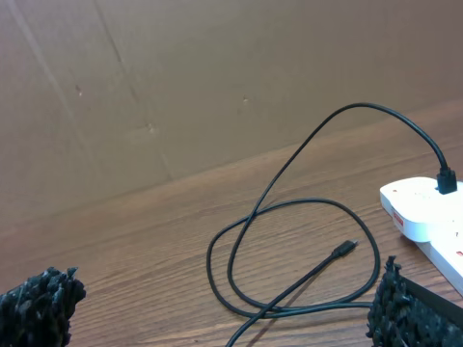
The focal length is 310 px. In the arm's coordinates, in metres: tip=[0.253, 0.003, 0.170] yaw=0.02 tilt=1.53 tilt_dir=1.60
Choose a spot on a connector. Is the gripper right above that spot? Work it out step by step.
Connector: pixel (447, 177)
Spot straight below the gripper: below the picture
Gap right in the picture: about 0.170 m
Gap up in the picture: about 0.176 m
Picture right, in the arm's axes = (cos(yaw), sin(yaw)) = (cos(0.02), sin(0.02)) = (1.000, 0.020)
Picture up, in the arm's axes = (-sin(yaw), cos(yaw)) = (-0.020, 1.000)
Move = gap right * picture right + gap up * picture up = 0.170 * (1.000, 0.020) + 0.176 * (-0.020, 1.000) = (0.166, 0.179) m
Target = tip + move = (0.253, 0.003) + (0.166, 0.179) = (0.419, 0.182) m
Length of the move = sqrt(0.166^2 + 0.179^2) = 0.244 m
Lined up (within 0.02 m)? 0.244 >= 0.02, so no
